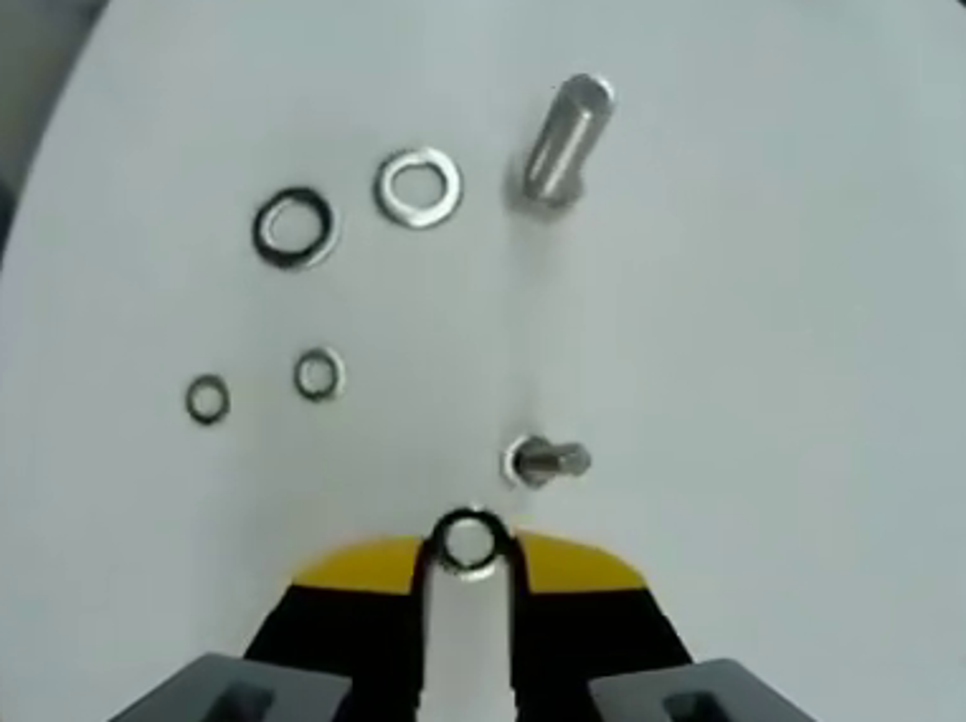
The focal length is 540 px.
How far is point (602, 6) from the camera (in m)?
0.255
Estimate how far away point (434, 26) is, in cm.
24.0
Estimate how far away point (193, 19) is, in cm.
23.4
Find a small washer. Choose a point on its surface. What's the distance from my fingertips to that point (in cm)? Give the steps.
Where the fingertips would meet: at (465, 549), depth ≈ 12.5 cm
Small washer: at (419, 158), depth ≈ 21.8 cm
Forward = object depth - fingertip depth = 21.8 - 12.5 = 9.3 cm
Right of the fingertips ≈ -1.6 cm
Down from the fingertips ≈ -12.2 cm
Total distance = √(forward² + right² + down²) = √(9.3² + (-1.6)² + (-12.2)²) = 15.4 cm
